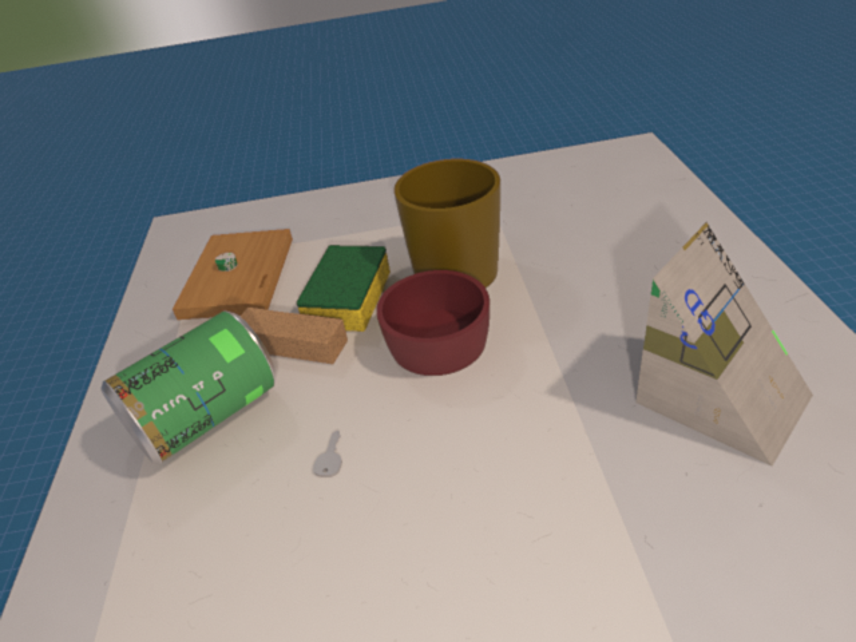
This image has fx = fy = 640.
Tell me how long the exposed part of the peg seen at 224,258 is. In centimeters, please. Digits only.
0.9
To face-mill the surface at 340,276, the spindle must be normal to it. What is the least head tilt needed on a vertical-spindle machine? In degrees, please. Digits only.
0
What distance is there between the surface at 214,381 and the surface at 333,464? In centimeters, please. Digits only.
10.8
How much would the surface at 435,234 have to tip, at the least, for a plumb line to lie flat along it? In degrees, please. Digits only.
3
